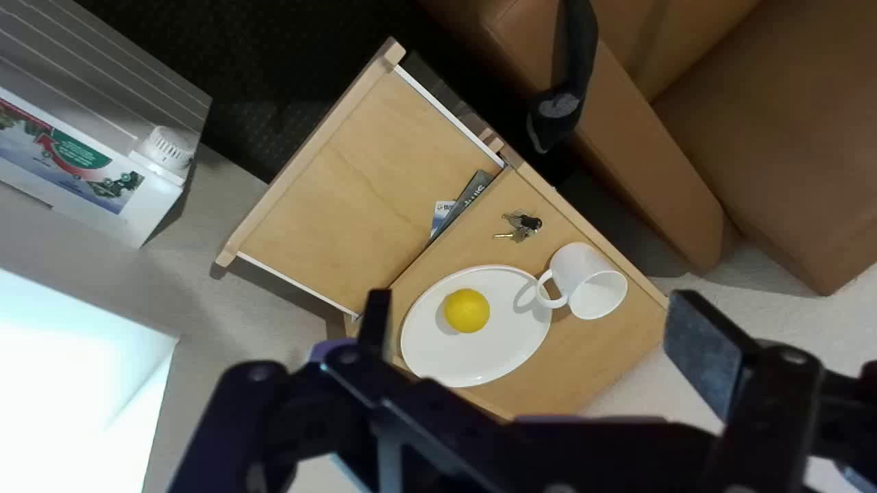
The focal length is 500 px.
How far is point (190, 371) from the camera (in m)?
0.667
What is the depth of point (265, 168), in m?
1.388
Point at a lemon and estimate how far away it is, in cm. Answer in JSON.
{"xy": [466, 309], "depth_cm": 78.0}
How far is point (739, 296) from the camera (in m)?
1.014
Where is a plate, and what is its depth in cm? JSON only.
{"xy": [500, 346], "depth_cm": 88.2}
